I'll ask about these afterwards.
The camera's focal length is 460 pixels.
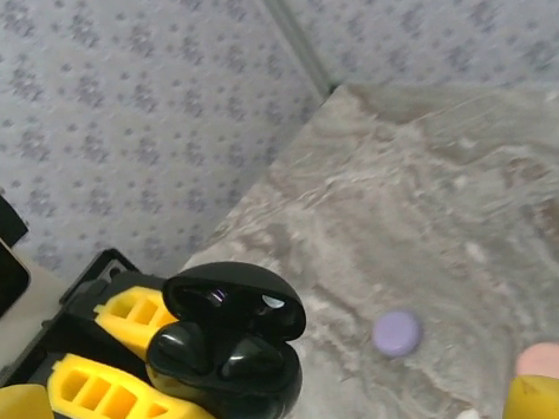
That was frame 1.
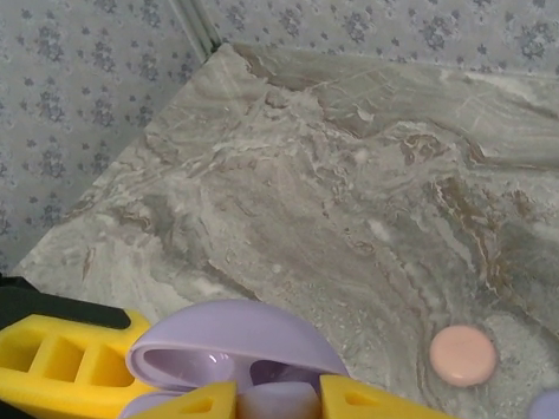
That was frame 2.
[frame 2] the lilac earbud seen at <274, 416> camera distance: 8.2 cm
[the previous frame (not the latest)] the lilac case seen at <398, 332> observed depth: 47.0 cm
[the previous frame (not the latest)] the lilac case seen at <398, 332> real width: 4.9 cm
